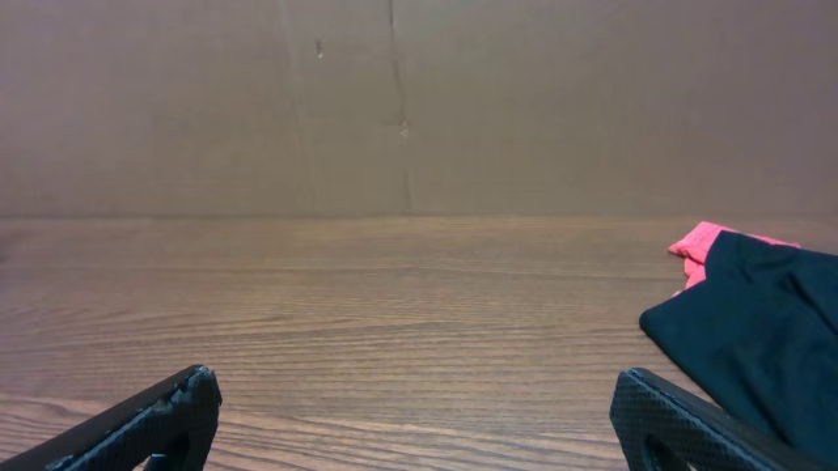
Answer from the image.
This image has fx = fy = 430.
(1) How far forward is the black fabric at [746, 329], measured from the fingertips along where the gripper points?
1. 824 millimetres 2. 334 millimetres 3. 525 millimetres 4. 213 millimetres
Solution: 4
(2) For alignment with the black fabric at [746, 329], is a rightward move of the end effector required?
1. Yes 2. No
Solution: 1
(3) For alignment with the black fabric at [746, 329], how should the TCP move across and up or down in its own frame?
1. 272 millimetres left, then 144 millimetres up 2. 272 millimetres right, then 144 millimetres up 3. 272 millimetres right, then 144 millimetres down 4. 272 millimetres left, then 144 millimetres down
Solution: 3
